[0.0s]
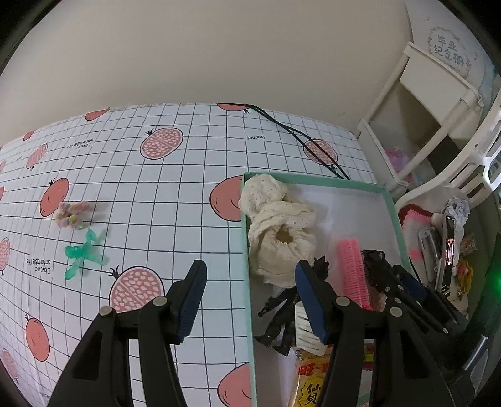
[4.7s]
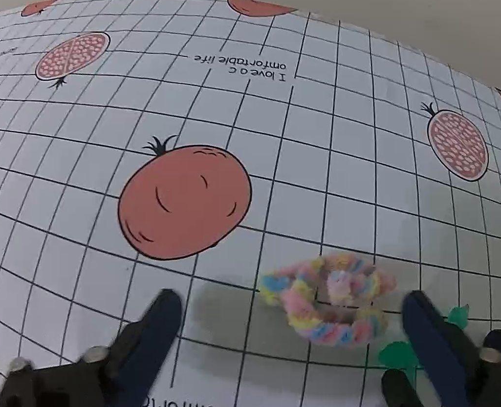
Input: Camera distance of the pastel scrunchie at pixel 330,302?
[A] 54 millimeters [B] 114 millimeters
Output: [B]
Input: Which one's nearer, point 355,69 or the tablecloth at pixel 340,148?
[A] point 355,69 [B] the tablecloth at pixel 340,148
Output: [B]
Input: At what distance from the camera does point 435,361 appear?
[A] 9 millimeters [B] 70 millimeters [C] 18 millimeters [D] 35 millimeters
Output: [B]
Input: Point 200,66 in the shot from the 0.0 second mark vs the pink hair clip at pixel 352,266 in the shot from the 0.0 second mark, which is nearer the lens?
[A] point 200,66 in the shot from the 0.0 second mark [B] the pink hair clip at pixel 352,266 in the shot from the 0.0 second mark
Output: [B]
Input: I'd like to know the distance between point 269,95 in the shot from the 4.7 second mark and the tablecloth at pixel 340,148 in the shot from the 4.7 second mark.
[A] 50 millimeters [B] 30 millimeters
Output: [A]
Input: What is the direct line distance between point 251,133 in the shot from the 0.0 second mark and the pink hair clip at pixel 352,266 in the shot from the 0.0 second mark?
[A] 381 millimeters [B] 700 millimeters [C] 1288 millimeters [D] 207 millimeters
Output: [D]
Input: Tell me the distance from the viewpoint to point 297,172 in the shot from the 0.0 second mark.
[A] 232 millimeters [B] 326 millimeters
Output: [A]
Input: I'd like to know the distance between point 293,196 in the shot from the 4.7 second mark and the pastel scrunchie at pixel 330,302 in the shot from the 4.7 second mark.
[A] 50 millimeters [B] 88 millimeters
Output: [A]
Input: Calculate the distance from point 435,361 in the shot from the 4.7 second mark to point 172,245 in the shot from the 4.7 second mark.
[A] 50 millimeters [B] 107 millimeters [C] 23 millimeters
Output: [B]
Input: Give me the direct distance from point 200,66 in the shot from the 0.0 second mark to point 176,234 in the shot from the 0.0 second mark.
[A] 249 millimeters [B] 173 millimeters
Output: [A]
